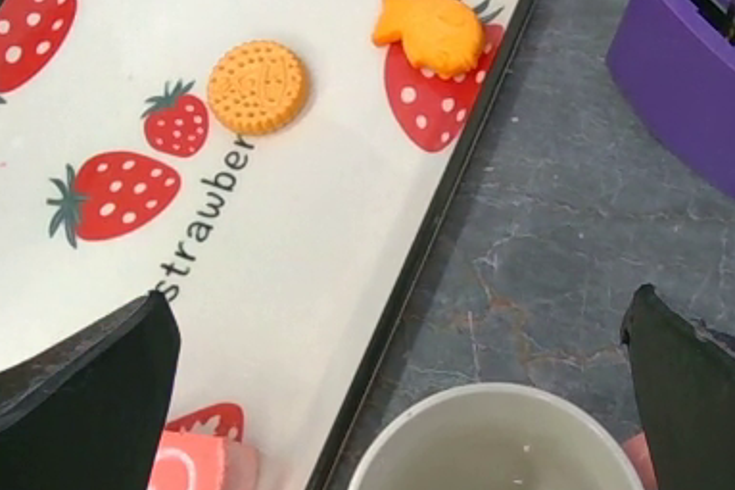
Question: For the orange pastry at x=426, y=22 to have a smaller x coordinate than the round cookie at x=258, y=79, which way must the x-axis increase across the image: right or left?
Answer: Left

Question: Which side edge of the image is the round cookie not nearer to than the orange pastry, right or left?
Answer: Right

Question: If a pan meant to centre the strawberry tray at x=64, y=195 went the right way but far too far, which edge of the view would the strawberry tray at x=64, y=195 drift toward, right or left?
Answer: Right

